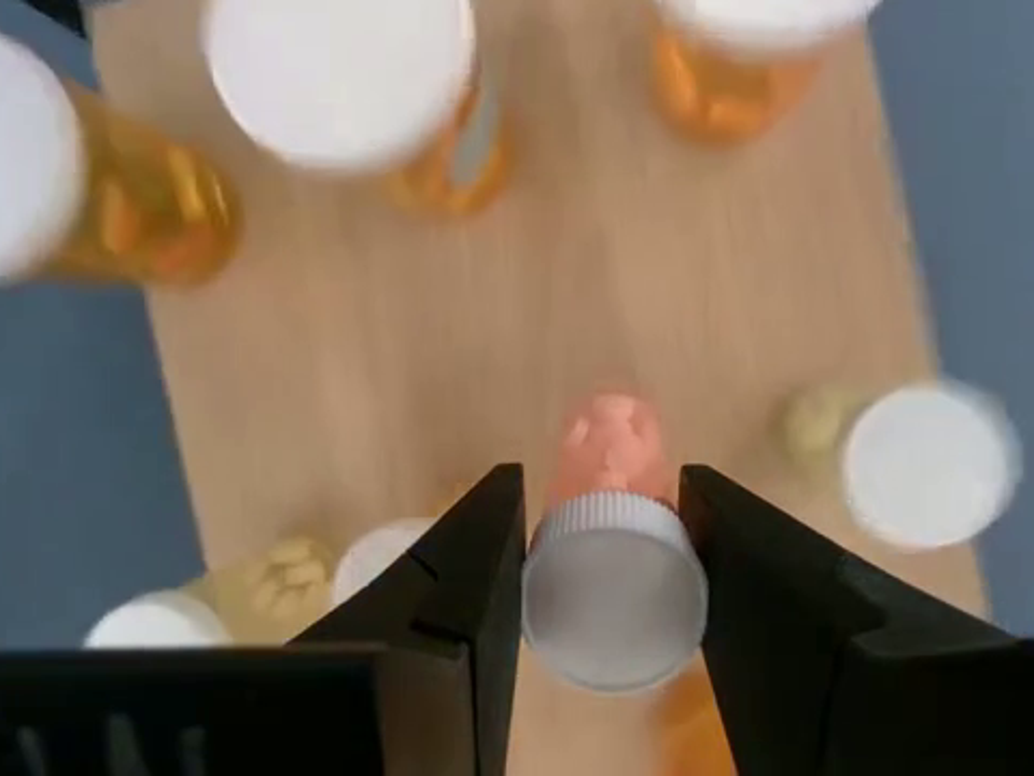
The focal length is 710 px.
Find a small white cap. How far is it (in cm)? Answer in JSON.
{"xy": [612, 621], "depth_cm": 8.7}
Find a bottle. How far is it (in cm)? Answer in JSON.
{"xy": [350, 78], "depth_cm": 11.9}
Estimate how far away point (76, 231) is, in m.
0.133
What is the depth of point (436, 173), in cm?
14.7
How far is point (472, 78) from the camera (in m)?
0.125
